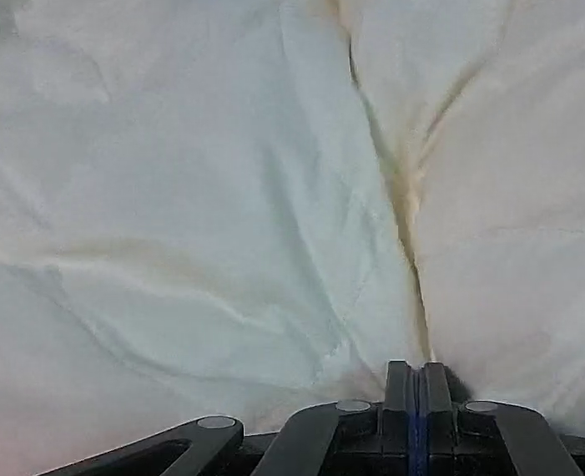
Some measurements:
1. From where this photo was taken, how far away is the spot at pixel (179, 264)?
Around 158 mm
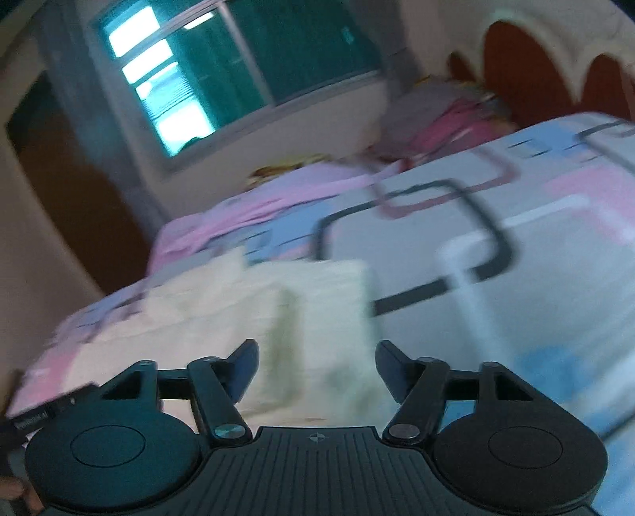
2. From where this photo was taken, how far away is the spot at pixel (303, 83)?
Around 1489 mm
